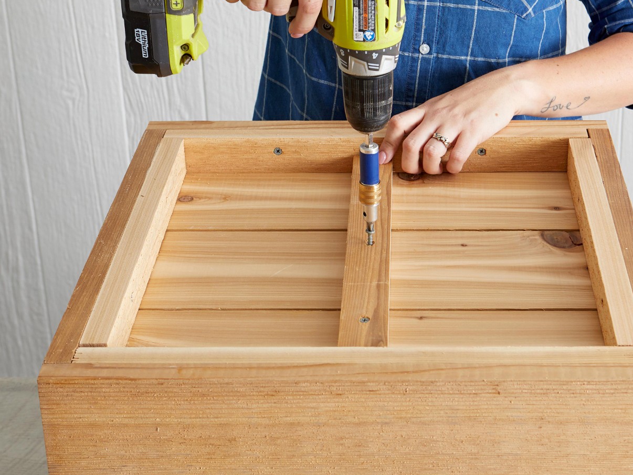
Query: Confirm or deny: the center wood brace is wider than 6 cm.
Result: No
Query: In this picture, how far from the camera is the green and black drill seen at (x=344, y=14), in centimetres? Answer in a sentence.
Result: The distance between the lens and the green and black drill seen at (x=344, y=14) is 99.1 cm.
Query: From where this photo was taken, how far away is the center wood brace, in centimetres? Tell me briefly.
Result: The center wood brace sits 97.4 cm from the camera.
